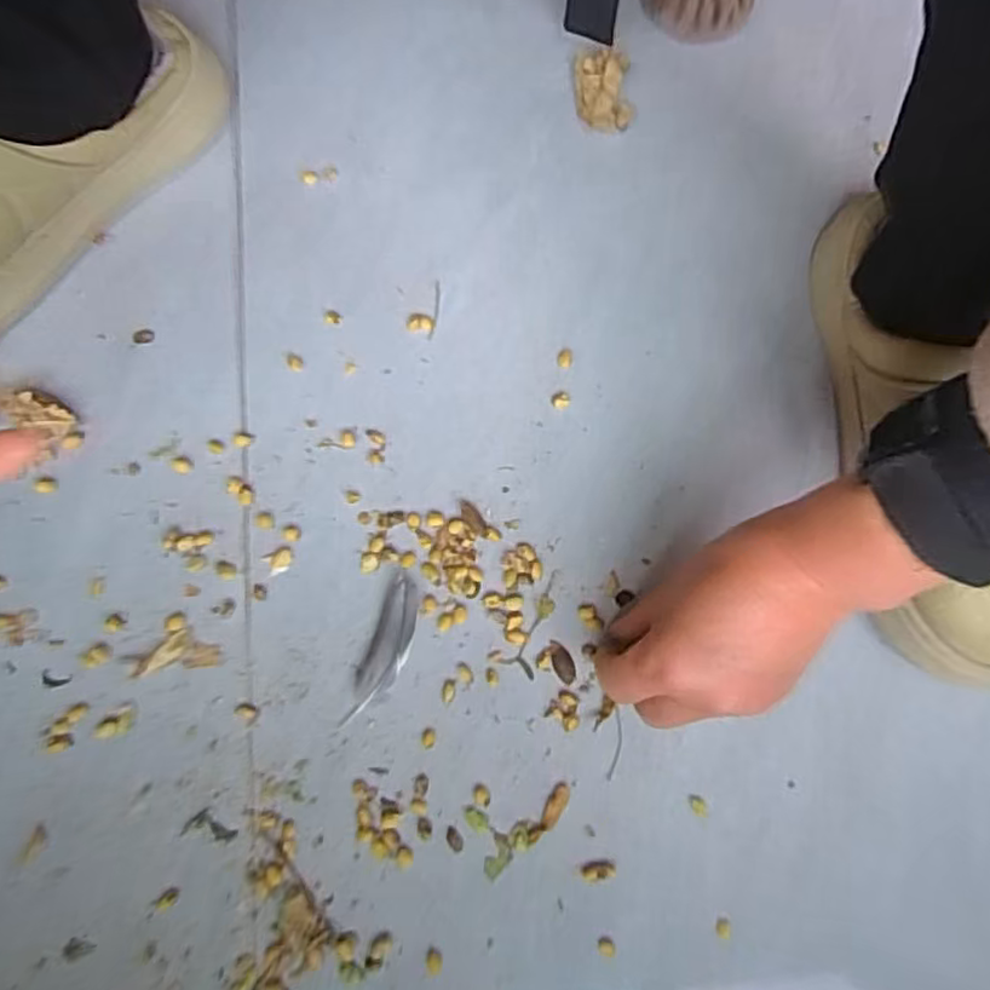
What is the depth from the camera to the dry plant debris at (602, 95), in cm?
46.2
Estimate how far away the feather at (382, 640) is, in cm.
38.6
